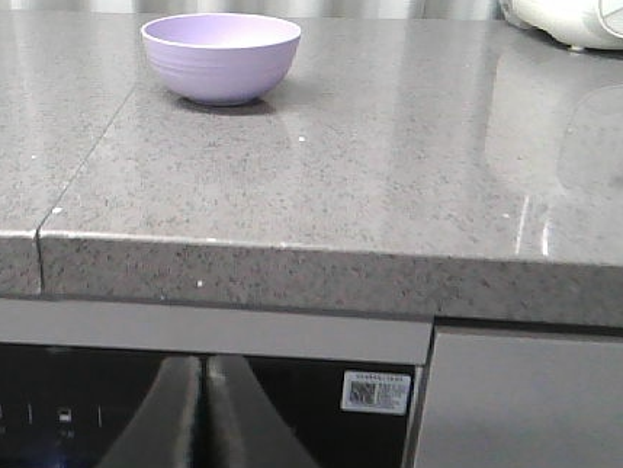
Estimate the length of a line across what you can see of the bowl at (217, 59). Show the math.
Actual size ~ 11.4 cm
Edge pixels: (148, 59), (292, 59)
Size in pixels = 292 - 148 = 144 px
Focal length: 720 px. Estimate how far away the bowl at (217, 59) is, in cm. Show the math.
Depth = focal length * actual size / size in pixels = 720 * 11.4 / 144 = 57.0 cm
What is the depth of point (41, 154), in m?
0.500
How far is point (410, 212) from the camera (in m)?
0.420
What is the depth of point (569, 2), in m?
0.740
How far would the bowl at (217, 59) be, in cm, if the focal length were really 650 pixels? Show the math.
Depth = focal length * actual size / size in pixels = 650 * 11.4 / 144 = 51.5 cm
